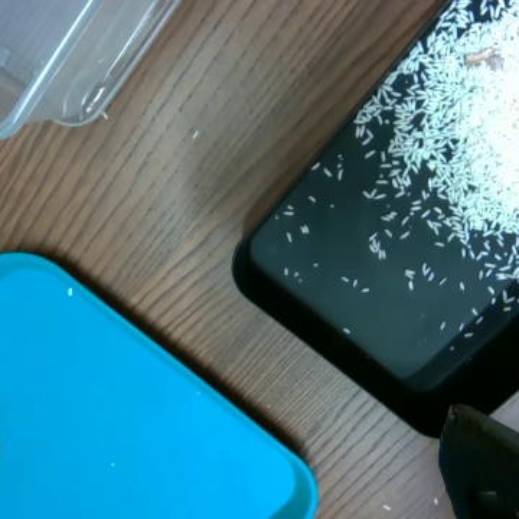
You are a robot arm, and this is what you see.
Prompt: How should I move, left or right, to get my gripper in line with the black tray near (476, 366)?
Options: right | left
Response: right

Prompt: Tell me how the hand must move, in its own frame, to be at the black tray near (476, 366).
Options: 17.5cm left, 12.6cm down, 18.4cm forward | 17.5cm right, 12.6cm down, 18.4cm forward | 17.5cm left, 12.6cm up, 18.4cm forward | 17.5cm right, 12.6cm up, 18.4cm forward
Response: 17.5cm right, 12.6cm down, 18.4cm forward

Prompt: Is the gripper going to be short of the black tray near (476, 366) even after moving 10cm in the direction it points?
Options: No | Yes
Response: Yes

